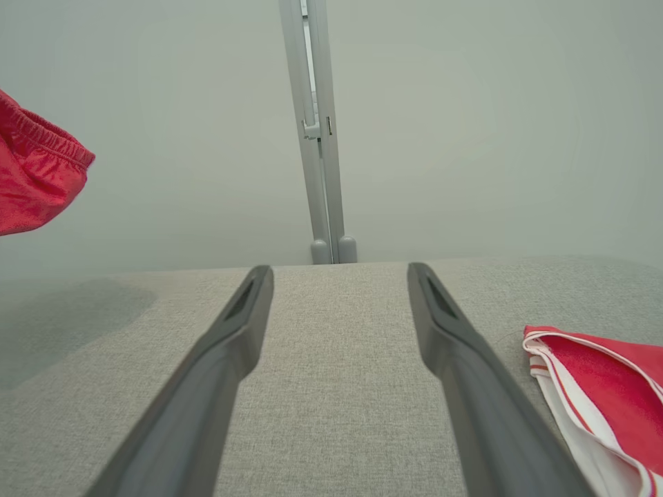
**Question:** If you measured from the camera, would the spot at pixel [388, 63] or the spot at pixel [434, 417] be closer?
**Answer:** the spot at pixel [434, 417]

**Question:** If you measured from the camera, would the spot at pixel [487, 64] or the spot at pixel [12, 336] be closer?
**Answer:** the spot at pixel [12, 336]

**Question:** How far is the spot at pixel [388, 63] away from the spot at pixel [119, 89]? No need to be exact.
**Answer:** roughly 475 millimeters

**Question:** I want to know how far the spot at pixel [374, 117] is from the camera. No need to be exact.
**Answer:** roughly 591 millimeters

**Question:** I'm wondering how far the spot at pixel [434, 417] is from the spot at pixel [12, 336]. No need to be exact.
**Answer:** roughly 440 millimeters

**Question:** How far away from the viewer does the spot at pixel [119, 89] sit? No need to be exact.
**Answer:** roughly 591 millimeters

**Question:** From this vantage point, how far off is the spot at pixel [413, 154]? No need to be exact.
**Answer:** roughly 610 millimeters

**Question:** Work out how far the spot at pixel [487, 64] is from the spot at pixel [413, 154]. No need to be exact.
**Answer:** roughly 176 millimeters

